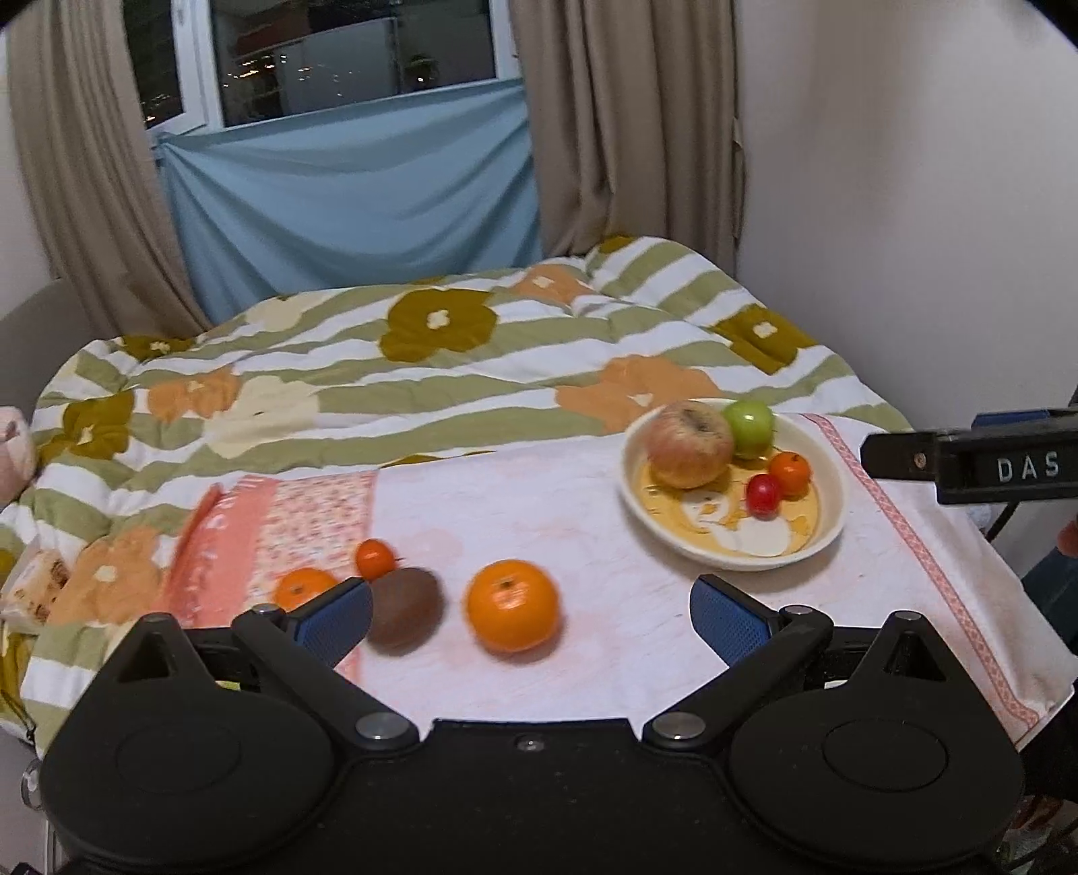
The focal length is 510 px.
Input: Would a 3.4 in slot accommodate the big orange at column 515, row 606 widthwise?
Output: yes
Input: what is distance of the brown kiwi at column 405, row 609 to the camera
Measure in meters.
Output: Approximately 0.310 m.
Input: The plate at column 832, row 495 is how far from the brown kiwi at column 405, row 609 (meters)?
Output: It's about 0.346 m.
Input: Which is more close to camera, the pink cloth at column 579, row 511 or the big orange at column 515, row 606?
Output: The big orange is closer to the camera.
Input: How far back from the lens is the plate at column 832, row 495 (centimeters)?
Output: Close to 36.9 cm.
